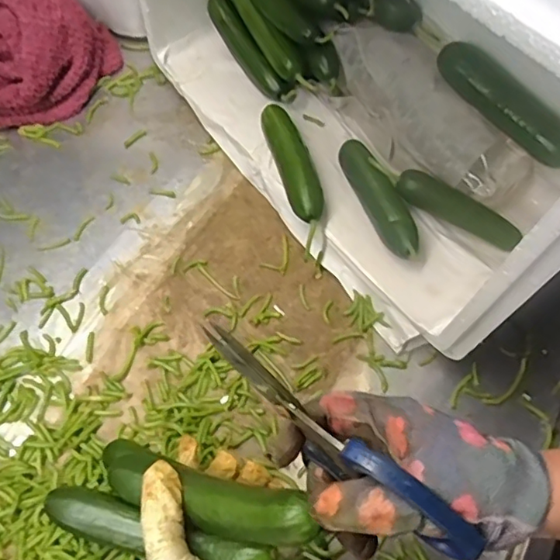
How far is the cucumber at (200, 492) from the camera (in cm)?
31.2
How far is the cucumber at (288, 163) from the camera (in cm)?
50.1
